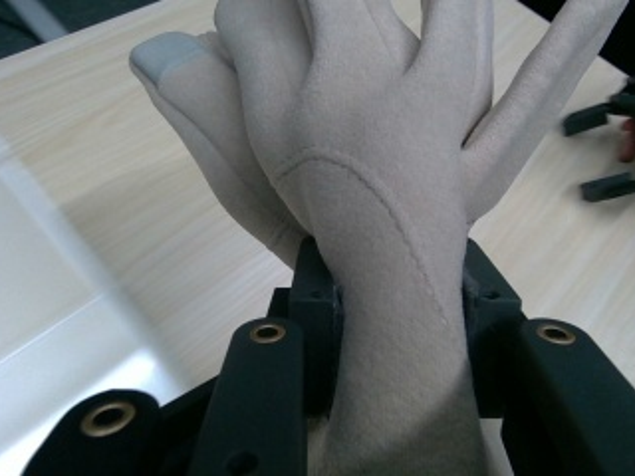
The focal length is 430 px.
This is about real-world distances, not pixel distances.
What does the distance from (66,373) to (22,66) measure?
0.27 m

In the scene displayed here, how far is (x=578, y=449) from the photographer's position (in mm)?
48

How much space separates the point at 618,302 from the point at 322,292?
0.35 meters

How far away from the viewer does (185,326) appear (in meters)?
0.29

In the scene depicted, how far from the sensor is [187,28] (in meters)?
0.42

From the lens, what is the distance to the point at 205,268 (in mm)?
310

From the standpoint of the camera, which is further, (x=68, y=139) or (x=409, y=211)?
(x=68, y=139)

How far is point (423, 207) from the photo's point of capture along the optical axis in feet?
0.27

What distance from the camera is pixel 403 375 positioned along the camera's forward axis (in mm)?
73

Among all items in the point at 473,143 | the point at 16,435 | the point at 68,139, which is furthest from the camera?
the point at 68,139

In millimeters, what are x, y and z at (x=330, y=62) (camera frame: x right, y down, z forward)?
(3, -38, 93)

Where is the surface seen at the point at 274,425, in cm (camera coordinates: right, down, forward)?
(-0.5, 2.3, 5.3)

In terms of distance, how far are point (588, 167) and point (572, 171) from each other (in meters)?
0.02

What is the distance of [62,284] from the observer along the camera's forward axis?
26.2 centimetres

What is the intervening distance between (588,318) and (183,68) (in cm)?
33.8

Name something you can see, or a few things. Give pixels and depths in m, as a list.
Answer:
- beige glove (364, 169): 0.084 m

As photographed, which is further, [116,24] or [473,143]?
[116,24]

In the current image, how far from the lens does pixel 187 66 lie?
0.12 metres
